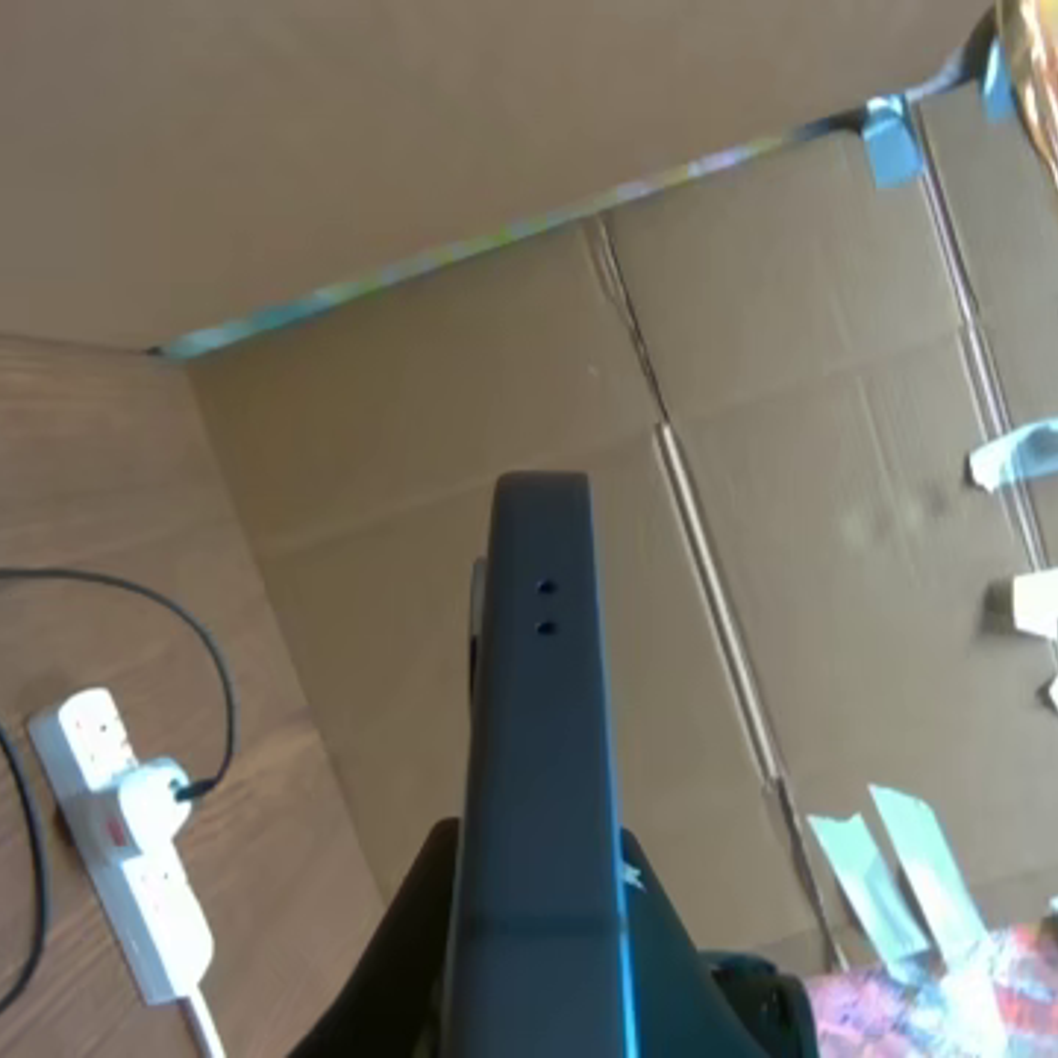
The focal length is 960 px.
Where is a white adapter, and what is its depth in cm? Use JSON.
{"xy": [124, 812], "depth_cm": 57.8}
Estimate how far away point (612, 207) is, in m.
0.922
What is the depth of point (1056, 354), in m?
0.910
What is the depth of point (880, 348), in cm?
91.6
